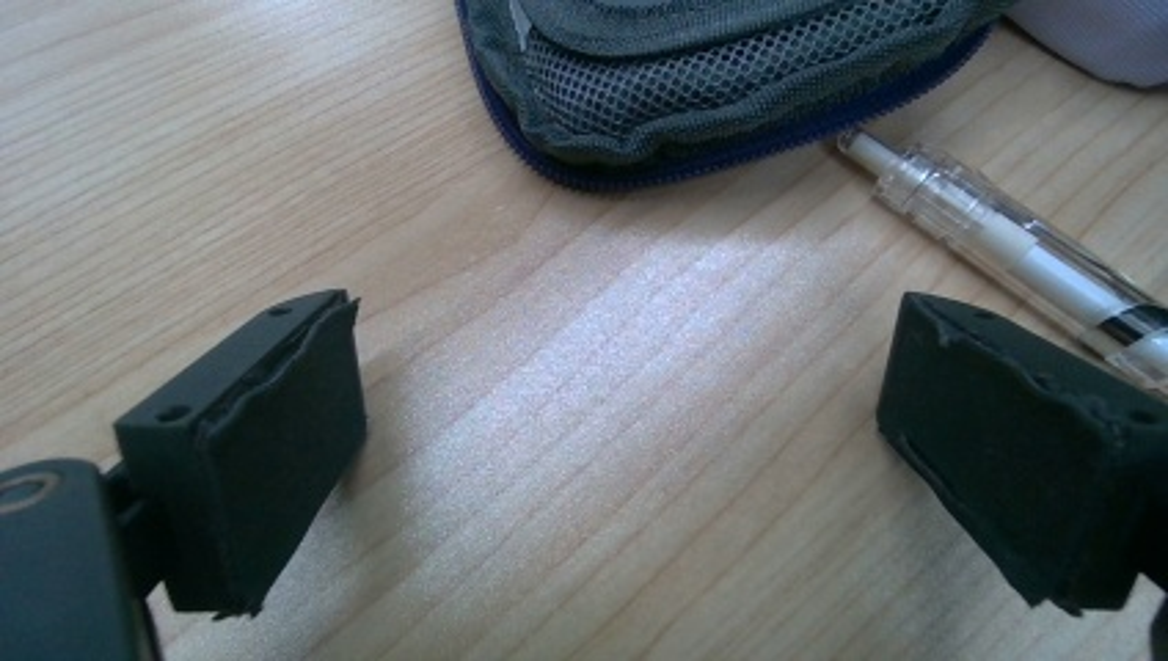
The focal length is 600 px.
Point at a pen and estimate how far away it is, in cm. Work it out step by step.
Location: (935, 191)
Endpoints: (994, 277), (1036, 219)
Span in the image = sqrt((1036 - 994)^2 + (277 - 219)^2) = 72 px
Actual span: about 1.2 cm
Distance from the camera = focal length * actual span / span in the image = 600 * 1.2 / 72 = 10.0 cm
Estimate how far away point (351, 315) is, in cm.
8.6
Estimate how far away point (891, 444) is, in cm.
9.7
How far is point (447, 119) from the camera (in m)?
0.12
